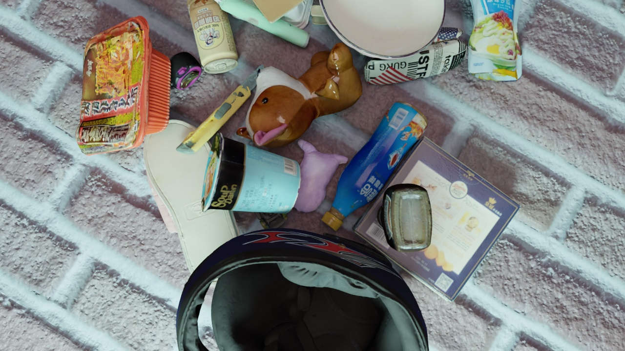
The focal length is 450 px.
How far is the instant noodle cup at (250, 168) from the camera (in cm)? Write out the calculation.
Edge pixels: (205, 172), (300, 172)
Physical span ≈ 13.3 cm
Span in pixels = 300 - 205 = 95 px
Distance = focal length * physical span / span in pixels = 450 * 13.3 / 95 = 63.0 cm
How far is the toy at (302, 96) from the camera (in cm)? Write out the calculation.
Edge pixels: (236, 131), (362, 89)
Physical span ≈ 19.5 cm
Span in pixels = sqrt((362 - 236)^2 + (131 - 89)^2) = 133 px
Distance = focal length * physical span / span in pixels = 450 * 19.5 / 133 = 66.0 cm
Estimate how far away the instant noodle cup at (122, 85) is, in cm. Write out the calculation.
Edge pixels: (128, 19), (122, 150)
Physical span ≈ 19.4 cm
Span in pixels = sqrt((128 - 122)^2 + (150 - 19)^2) = 131 px
Distance = focal length * physical span / span in pixels = 450 * 19.4 / 131 = 66.6 cm
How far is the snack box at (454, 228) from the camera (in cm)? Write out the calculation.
Edge pixels: (384, 186), (485, 257)
Physical span ≈ 19.0 cm
Span in pixels = sqrt((485 - 384)^2 + (257 - 186)^2) = 123 px
Distance = focal length * physical span / span in pixels = 450 * 19.0 / 123 = 69.5 cm
